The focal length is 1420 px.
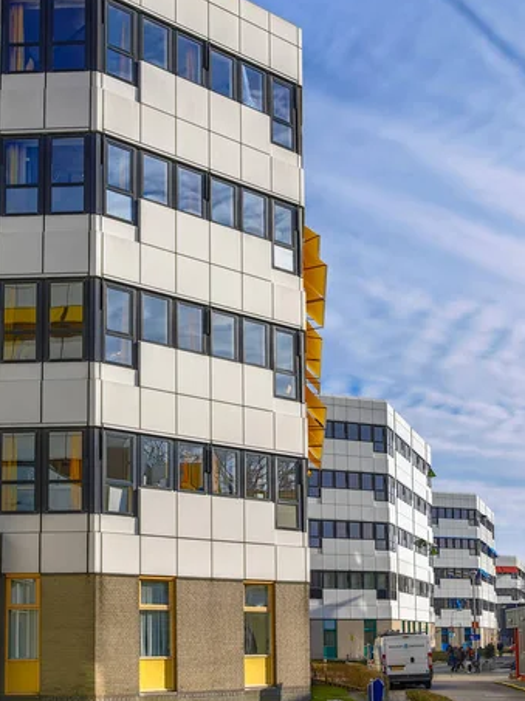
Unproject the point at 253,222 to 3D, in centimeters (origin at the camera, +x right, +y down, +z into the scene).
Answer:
(-28, -382, 4230)

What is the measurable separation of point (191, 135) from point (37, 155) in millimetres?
4901

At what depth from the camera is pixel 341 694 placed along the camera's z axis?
50.3 meters

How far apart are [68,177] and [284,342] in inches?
354

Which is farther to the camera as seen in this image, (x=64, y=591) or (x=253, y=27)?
(x=253, y=27)

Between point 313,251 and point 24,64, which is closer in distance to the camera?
point 24,64

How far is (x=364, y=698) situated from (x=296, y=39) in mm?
22507

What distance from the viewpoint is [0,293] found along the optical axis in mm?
36818

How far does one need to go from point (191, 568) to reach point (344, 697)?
39.0 ft

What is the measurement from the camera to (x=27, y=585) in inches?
1413

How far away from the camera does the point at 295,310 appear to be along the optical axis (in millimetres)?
42938

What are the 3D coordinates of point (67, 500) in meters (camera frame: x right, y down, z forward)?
(-4.92, 3.79, 35.91)

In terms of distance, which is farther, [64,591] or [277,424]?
[277,424]

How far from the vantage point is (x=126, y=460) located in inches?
1458

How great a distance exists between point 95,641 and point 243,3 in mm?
19703

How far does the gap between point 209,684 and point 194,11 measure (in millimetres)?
19015

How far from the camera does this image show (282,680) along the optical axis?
4073 cm

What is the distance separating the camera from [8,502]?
35.9 m

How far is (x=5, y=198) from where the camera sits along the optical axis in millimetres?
37347

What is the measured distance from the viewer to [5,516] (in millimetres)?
35836

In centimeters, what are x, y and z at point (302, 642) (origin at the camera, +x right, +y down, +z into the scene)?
(118, 857, 4185)
